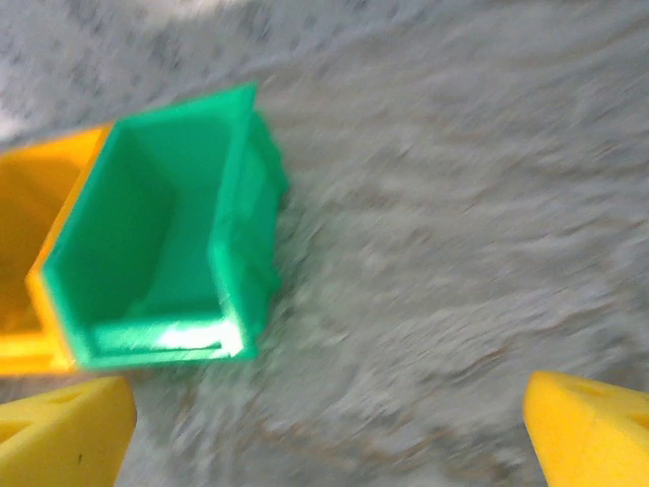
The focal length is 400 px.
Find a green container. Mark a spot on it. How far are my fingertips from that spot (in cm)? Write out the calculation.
Where the fingertips would meet: pixel (330, 393), depth ≈ 9.3 cm
Green container: pixel (160, 274), depth ≈ 30.4 cm
Ahead = object depth - fingertip depth = 30.4 - 9.3 = 21.1 cm
Right of the fingertips ≈ -12.8 cm
Down from the fingertips ≈ -1.2 cm
Distance = sqrt(ahead^2 + right^2 + down^2) = sqrt(21.1^2 + (-12.8)^2 + (-1.2)^2) = 24.7 cm
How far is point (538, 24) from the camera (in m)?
0.342
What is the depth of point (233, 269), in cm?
20.2
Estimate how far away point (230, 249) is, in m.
0.201
